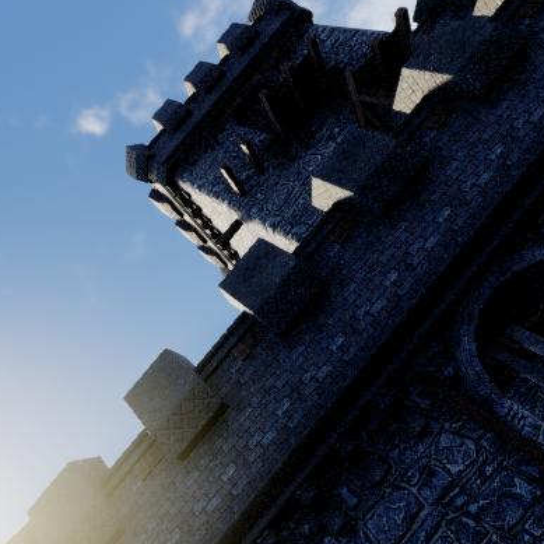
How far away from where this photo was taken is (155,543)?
7.26m

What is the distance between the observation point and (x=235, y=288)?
29.3 feet

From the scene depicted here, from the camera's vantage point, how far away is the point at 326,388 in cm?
762

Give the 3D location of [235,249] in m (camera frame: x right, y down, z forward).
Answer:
(-2.13, -1.13, 25.54)

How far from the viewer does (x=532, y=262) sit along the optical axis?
25.8ft

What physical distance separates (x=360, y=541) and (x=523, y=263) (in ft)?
17.3

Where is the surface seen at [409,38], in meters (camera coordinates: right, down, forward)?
(4.60, -7.85, 17.05)

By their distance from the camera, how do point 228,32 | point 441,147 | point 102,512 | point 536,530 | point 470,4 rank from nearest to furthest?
point 536,530, point 102,512, point 441,147, point 470,4, point 228,32

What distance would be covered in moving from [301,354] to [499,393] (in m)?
3.19

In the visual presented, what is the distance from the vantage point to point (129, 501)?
25.9 ft

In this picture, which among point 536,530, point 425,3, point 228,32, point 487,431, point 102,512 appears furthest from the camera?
point 228,32

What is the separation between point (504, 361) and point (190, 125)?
1685 centimetres

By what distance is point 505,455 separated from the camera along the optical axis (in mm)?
6516

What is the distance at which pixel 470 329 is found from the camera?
300 inches

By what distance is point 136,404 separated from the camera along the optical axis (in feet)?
27.5

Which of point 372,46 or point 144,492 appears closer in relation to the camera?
point 144,492

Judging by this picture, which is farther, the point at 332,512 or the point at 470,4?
the point at 470,4

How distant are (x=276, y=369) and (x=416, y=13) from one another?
1444 centimetres

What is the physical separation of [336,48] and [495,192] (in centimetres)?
1533

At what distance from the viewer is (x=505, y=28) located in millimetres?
9726

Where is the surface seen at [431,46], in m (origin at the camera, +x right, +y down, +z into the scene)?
(3.22, -4.53, 10.22)

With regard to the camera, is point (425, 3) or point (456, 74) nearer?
point (456, 74)

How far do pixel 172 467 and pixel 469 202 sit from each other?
23.8 feet
